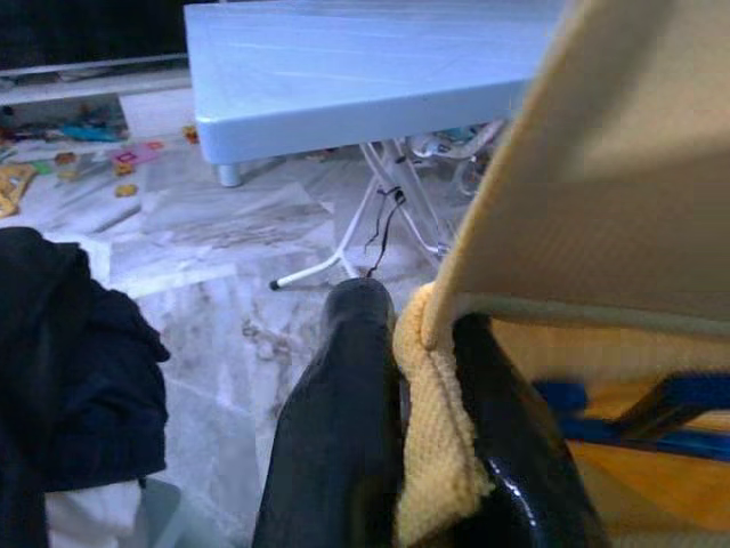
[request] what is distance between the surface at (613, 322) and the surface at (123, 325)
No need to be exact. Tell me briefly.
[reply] Around 395 mm.
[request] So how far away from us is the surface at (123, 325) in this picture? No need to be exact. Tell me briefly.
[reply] Roughly 387 mm.
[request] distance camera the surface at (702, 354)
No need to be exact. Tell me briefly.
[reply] 96 mm, roughly.
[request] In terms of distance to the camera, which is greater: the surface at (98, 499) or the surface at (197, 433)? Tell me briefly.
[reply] The surface at (197, 433).
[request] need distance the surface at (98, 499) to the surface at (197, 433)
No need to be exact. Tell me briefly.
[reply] I get 686 mm.
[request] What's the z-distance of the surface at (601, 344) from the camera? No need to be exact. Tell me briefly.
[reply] I'd say 94 mm.
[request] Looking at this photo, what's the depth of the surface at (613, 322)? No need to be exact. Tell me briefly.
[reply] 81 mm from the camera.
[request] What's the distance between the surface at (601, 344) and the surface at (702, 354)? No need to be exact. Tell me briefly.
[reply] The distance is about 22 mm.
